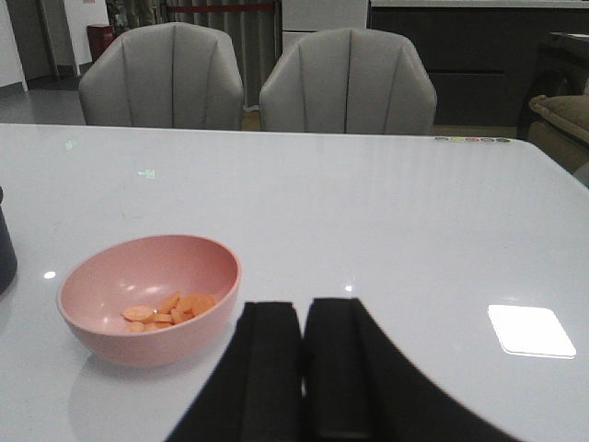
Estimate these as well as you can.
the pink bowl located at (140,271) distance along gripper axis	261 millimeters
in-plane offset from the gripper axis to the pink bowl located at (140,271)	Left by 140 millimeters, down by 122 millimeters
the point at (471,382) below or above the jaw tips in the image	Below
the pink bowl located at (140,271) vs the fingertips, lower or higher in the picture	Higher
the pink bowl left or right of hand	Left
